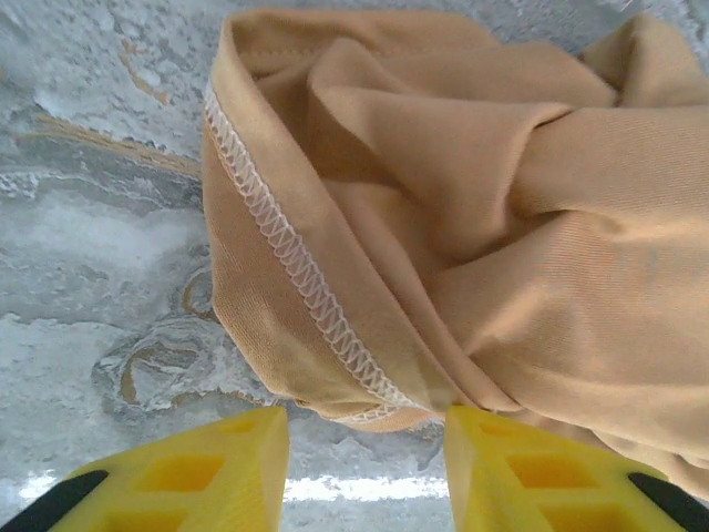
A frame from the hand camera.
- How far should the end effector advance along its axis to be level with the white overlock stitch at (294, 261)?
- 1.7 centimeters
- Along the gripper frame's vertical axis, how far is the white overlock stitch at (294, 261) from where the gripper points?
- up: 3.2 centimeters
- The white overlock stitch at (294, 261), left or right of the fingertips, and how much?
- left: 1.6 centimeters
